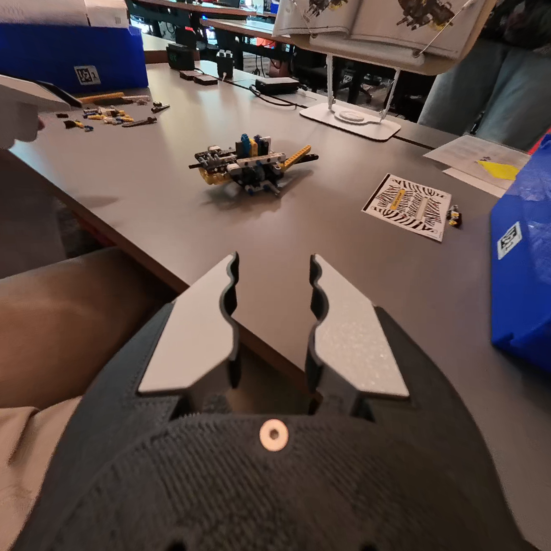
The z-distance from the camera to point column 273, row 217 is 28.9 cm.
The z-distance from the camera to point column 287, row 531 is 3.8 cm.
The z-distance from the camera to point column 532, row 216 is 23.1 cm.
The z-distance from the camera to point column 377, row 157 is 44.9 cm.
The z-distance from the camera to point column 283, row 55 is 169.6 cm.
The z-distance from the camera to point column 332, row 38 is 43.0 cm.
